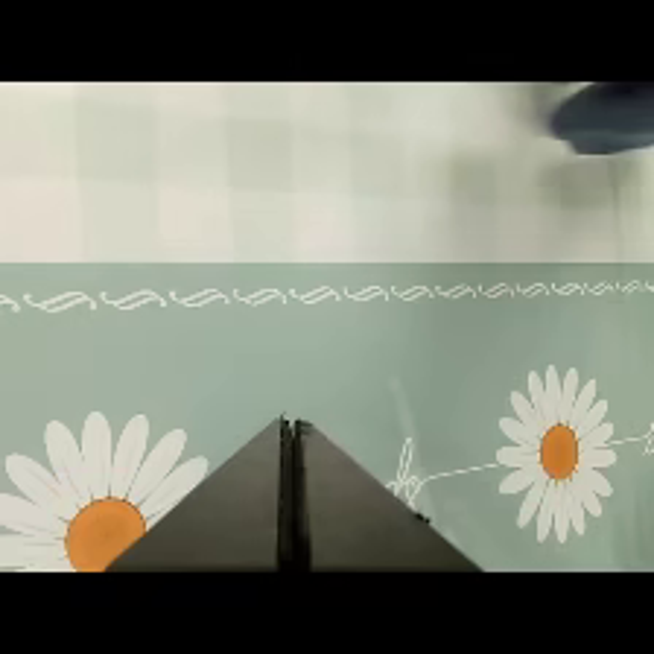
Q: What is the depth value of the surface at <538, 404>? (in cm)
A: 47.2 cm
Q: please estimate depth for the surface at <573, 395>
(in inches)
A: 19.3 in
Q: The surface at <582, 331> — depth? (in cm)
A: 49.7 cm
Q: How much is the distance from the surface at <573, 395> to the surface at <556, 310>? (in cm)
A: 6.1 cm
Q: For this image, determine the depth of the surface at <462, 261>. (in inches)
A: 17.6 in
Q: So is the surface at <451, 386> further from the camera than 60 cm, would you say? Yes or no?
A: no
